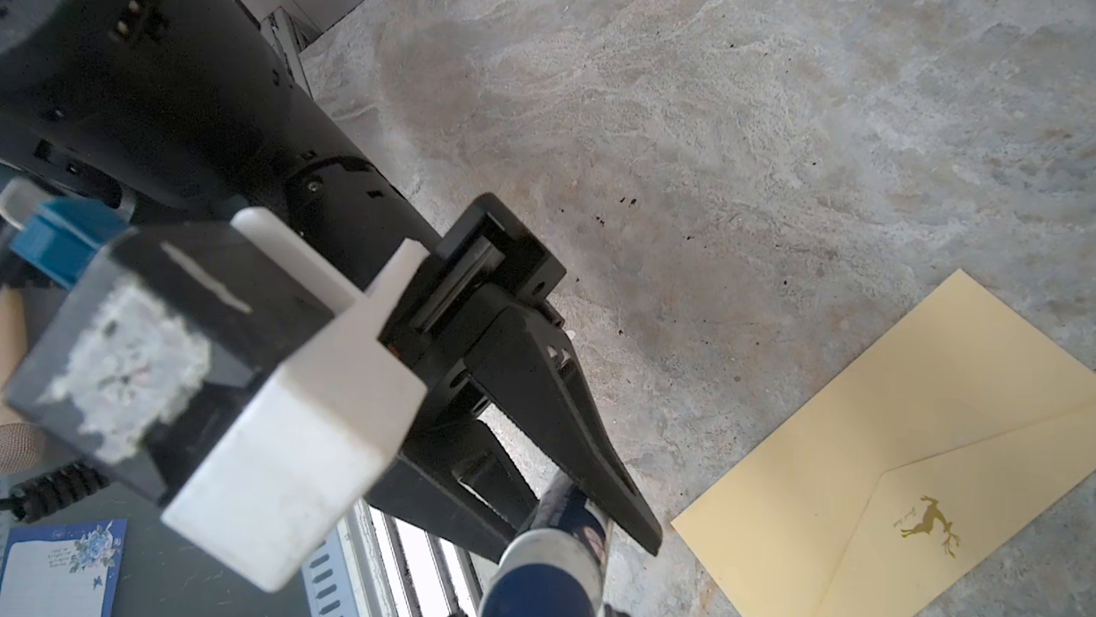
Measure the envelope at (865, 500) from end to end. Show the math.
Real size ≈ 22.1 cm
Edges: (735, 606), (1057, 345)
Apparent size = √((1057 − 735)² + (606 − 345)²) = 414 px
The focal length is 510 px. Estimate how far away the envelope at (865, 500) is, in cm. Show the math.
Depth = focal length × real size ÷ apparent size = 510 × 22.1 ÷ 414 = 27.2 cm
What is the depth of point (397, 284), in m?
0.119
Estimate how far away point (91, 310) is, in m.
0.065
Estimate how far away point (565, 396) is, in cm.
14.9
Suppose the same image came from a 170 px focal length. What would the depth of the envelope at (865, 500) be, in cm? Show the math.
Depth = focal length × real size ÷ apparent size = 170 × 22.1 ÷ 414 = 9.1 cm
